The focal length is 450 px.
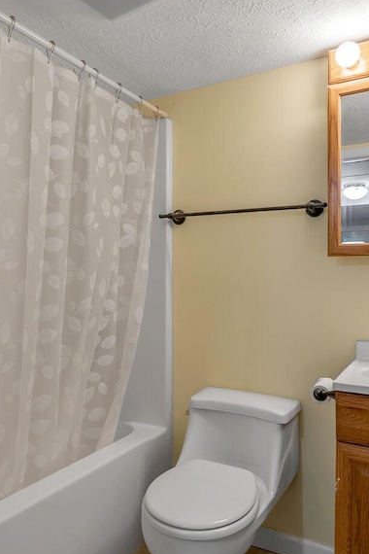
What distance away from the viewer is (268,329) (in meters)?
2.05

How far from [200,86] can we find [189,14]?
636 millimetres

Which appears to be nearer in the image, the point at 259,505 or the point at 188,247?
the point at 259,505

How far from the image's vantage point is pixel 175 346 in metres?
2.33

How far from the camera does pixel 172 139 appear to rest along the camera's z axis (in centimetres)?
231

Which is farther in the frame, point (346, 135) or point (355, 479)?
point (346, 135)

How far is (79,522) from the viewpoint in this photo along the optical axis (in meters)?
1.70

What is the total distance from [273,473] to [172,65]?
176cm

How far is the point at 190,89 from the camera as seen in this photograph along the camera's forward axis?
224 centimetres

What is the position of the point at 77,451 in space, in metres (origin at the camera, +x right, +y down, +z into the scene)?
(-0.43, 0.69, 1.85)

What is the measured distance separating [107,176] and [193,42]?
25.1 inches

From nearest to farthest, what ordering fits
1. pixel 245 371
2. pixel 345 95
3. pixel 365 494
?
pixel 365 494 → pixel 345 95 → pixel 245 371

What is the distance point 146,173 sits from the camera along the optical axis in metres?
2.09

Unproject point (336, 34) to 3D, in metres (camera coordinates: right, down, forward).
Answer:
(0.59, -0.95, 1.72)

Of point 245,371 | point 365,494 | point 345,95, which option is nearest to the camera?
point 365,494

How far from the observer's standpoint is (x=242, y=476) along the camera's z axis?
169cm

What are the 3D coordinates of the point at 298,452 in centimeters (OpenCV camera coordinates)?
(49, 75, 198)

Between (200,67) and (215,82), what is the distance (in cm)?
17

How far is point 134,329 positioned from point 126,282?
218 millimetres

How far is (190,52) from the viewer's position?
185 centimetres

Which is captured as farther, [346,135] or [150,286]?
[150,286]

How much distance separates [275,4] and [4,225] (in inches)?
46.5

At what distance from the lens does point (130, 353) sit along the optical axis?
80.0 inches
